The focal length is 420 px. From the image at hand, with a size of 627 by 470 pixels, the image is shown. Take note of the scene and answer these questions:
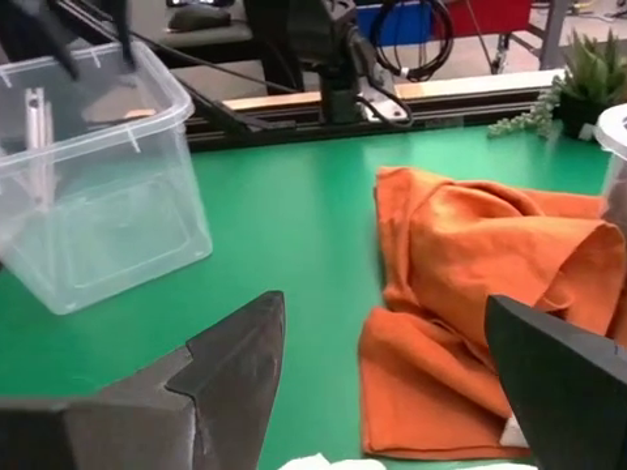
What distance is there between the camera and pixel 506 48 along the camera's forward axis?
278.6 cm

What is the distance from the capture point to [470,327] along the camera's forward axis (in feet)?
0.88

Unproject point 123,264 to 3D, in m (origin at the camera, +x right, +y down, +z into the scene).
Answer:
(-0.165, 0.026, 0.383)

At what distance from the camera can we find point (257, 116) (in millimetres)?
624

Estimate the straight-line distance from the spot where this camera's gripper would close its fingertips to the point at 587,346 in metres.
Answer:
0.05

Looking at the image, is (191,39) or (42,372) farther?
(191,39)

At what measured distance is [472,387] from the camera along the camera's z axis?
0.26 metres

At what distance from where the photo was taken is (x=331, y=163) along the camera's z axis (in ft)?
1.72

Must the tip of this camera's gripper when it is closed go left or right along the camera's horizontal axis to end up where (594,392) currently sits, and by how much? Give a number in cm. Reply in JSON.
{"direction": "right", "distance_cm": 2.4}

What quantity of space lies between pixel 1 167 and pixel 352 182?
1.043 ft

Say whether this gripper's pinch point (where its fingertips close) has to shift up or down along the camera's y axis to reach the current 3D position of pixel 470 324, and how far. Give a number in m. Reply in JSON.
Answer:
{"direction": "down", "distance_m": 0.040}

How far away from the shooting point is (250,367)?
8.2 cm

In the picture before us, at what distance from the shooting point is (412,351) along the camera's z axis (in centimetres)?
28.0

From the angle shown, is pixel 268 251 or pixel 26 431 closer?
pixel 26 431

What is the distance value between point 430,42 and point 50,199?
94.18 inches

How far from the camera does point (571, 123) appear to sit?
49.2cm

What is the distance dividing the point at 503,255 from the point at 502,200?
0.241 feet

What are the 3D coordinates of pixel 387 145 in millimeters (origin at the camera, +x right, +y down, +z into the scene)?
(97, -116, 543)

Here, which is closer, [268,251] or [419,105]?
[268,251]

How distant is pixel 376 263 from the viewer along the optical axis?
0.38 meters

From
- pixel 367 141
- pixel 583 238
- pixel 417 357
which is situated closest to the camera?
pixel 583 238

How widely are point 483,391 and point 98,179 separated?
311mm

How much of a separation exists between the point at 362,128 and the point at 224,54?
434 mm

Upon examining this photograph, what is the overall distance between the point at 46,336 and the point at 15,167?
0.491ft

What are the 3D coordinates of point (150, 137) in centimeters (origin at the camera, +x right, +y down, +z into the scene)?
(-11.7, -7.1, 31.6)

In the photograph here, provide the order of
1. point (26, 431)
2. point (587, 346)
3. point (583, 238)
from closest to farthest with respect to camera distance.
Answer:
1. point (26, 431)
2. point (587, 346)
3. point (583, 238)

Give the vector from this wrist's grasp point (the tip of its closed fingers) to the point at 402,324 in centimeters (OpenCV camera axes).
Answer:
(4.4, 4.5, 18.6)
